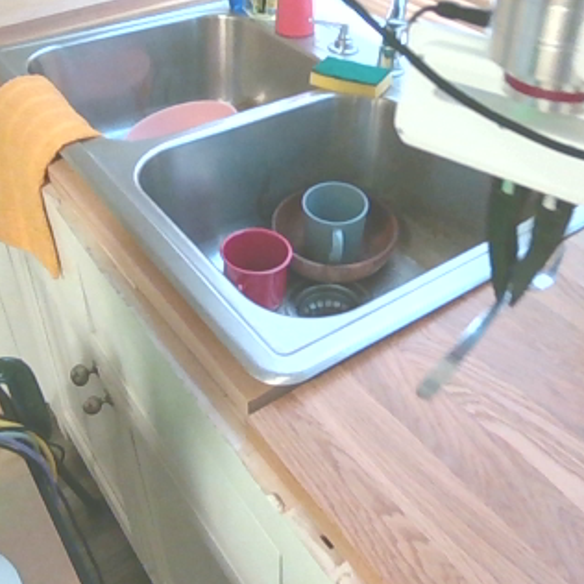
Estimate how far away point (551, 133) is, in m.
0.431
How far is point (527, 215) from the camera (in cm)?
47.3
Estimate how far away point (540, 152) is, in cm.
44.1
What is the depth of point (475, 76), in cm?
45.2
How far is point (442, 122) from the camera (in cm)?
48.3
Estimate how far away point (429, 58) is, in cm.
47.0
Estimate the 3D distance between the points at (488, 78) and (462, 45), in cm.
2.7
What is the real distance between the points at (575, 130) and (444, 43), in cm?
9.8
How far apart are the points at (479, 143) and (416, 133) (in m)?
0.049
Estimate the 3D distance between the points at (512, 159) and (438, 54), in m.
0.081
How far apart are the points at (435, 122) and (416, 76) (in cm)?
3.3
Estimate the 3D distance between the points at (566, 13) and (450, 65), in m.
0.097
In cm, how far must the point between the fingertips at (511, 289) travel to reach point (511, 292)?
1.4
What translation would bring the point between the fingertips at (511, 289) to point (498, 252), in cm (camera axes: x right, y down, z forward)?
-1.5, -2.7, -1.9
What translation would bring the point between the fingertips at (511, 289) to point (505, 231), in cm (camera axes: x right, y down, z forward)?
-1.3, -4.2, -3.0
